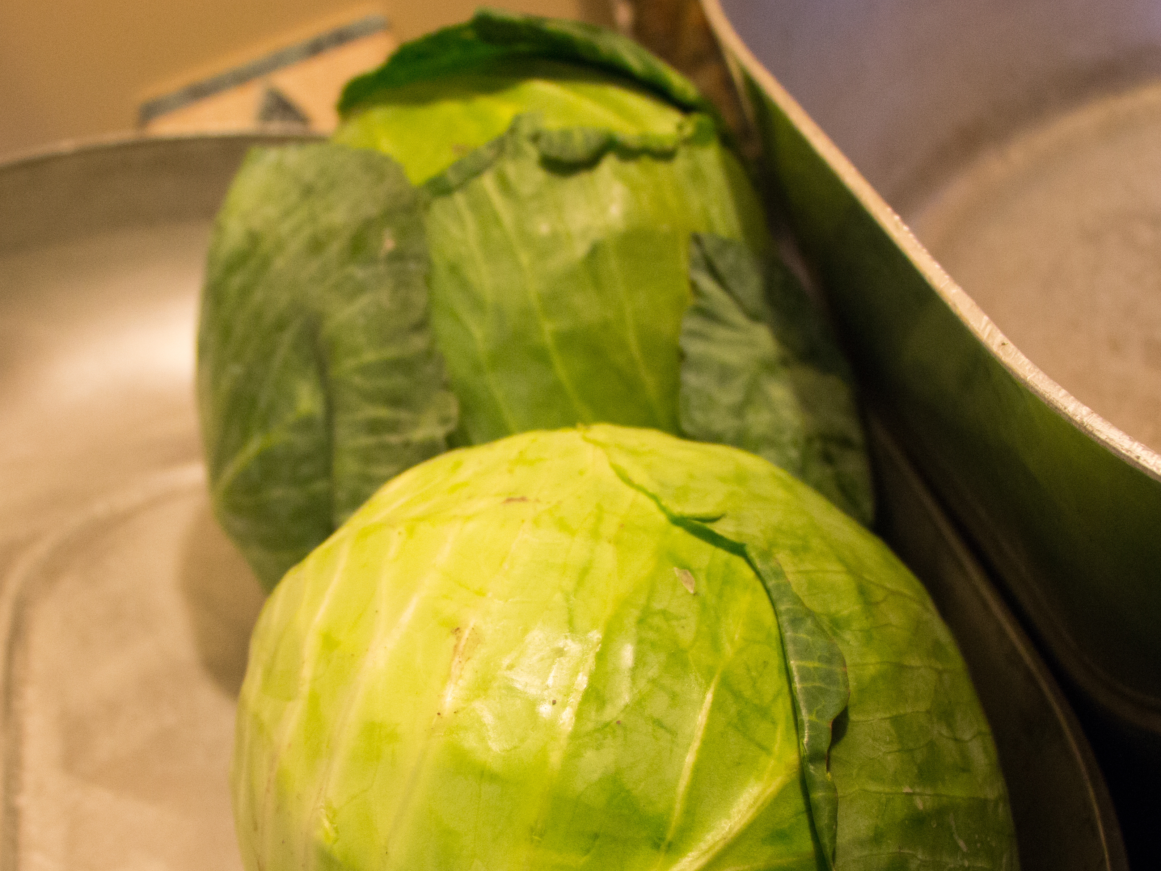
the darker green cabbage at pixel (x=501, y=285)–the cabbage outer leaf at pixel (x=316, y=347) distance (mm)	56
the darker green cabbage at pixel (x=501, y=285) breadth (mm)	164
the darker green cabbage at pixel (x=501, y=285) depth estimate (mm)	401
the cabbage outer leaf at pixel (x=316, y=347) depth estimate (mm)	410
